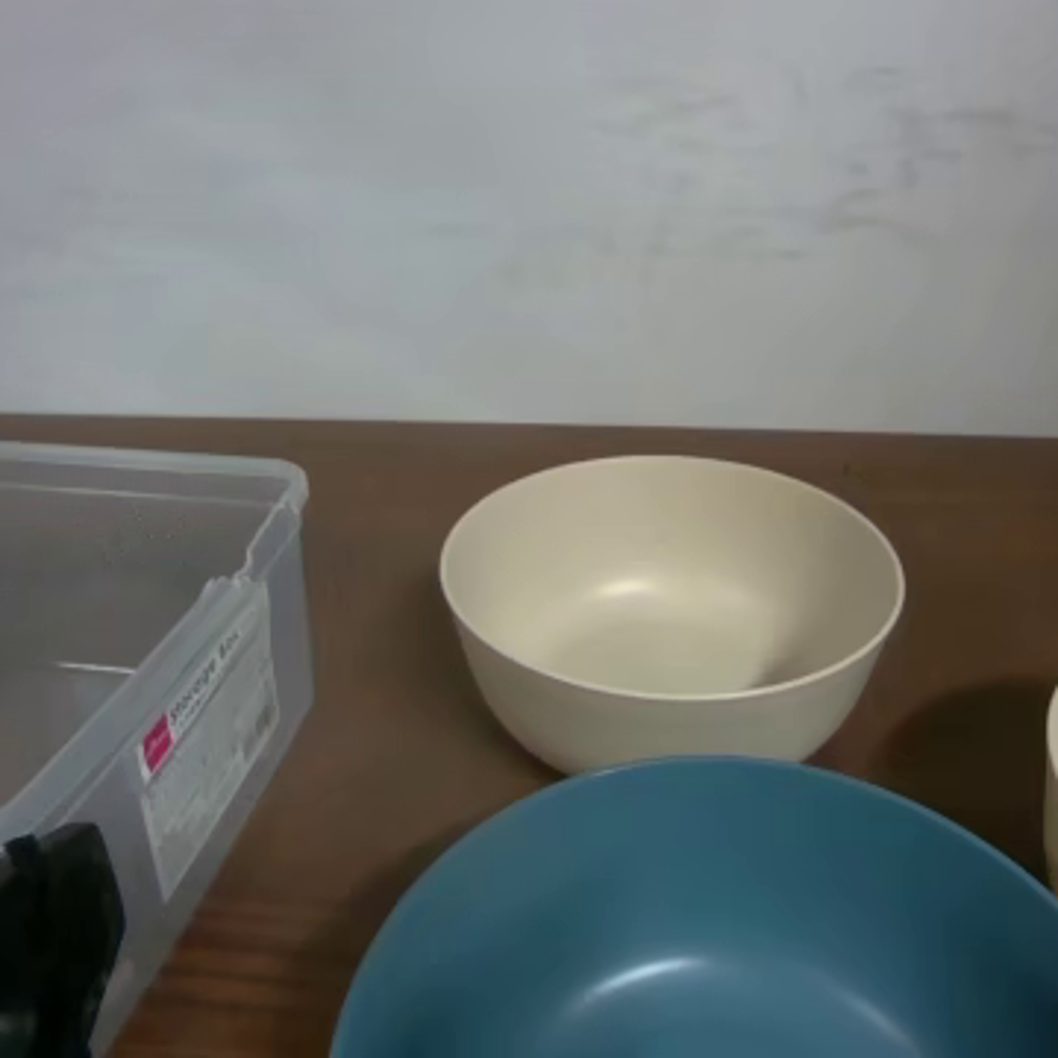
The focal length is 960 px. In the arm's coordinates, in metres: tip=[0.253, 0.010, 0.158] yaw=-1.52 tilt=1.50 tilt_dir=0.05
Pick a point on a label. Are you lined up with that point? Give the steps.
Label: at (210, 736)
Spot straight below the gripper: below the picture
Offset right in the picture: about -0.110 m
Offset up in the picture: about 0.151 m
Picture right, in the arm's axes = (cos(yaw), sin(yaw)) = (cos(-1.52), sin(-1.52)) = (0.051, -0.999)
Picture up, in the arm's axes = (-sin(yaw), cos(yaw)) = (0.999, 0.051)
Move = offset right * picture right + offset up * picture up = -0.110 * (0.051, -0.999) + 0.151 * (0.999, 0.051) = (0.145, 0.118) m
Goal = tip + move = (0.253, 0.010) + (0.145, 0.118) = (0.398, 0.128) m
Length of the move = sqrt(0.145^2 + 0.118^2) = 0.187 m
Lined up (within 0.02 m)? 0.187 >= 0.02, so no
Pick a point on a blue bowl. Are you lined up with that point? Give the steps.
Blue bowl: at (706, 906)
Spot straight below the gripper: below the picture
Offset right in the picture: about 0.036 m
Offset up in the picture: about 0.113 m
Picture right, in the arm's axes = (cos(yaw), sin(yaw)) = (cos(-1.52), sin(-1.52)) = (0.051, -0.999)
Picture up, in the arm's axes = (-sin(yaw), cos(yaw)) = (0.999, 0.051)
Move = offset right * picture right + offset up * picture up = 0.036 * (0.051, -0.999) + 0.113 * (0.999, 0.051) = (0.115, -0.030) m
Goal = tip + move = (0.253, 0.010) + (0.115, -0.030) = (0.368, -0.020) m
Length of the move = sqrt(0.115^2 + (-0.030)^2) = 0.119 m
Lined up (within 0.02 m)? 0.119 >= 0.02, so no
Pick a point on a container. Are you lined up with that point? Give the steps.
Container: at (7, 612)
Spot straight below the gripper: below the picture
Offset right in the picture: about -0.235 m
Offset up in the picture: about 0.255 m
Picture right, in the arm's axes = (cos(yaw), sin(yaw)) = (cos(-1.52), sin(-1.52)) = (0.051, -0.999)
Picture up, in the arm's axes = (-sin(yaw), cos(yaw)) = (0.999, 0.051)
Move = offset right * picture right + offset up * picture up = -0.235 * (0.051, -0.999) + 0.255 * (0.999, 0.051) = (0.243, 0.248) m
Goal = tip + move = (0.253, 0.010) + (0.243, 0.248) = (0.496, 0.258) m
Length of the move = sqrt(0.243^2 + 0.248^2) = 0.347 m
Lined up (within 0.02 m)? 0.347 >= 0.02, so no
